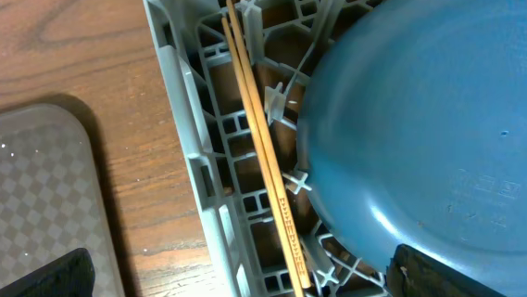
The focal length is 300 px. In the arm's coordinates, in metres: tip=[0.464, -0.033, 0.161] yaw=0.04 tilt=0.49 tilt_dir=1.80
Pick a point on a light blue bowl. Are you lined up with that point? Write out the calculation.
Light blue bowl: pixel (417, 121)
Where the gripper would land: (255, 216)
Gap right in the picture ≈ 0.088 m
Gap up in the picture ≈ 0.061 m
Picture right, in the arm's axes = (cos(yaw), sin(yaw)) = (cos(0.04), sin(0.04)) = (0.999, 0.040)
Picture up, in the arm's axes = (-sin(yaw), cos(yaw)) = (-0.040, 0.999)
Move = gap right × picture right + gap up × picture up = 0.088 × (0.999, 0.040) + 0.061 × (-0.040, 0.999) = (0.085, 0.064) m
Target = tip + move = (0.464, -0.033) + (0.085, 0.064) = (0.549, 0.031) m
Length of the move = √(0.085² + 0.064²) = 0.106 m
Lined up (within 0.02 m)? 0.106 ≥ 0.02, so no
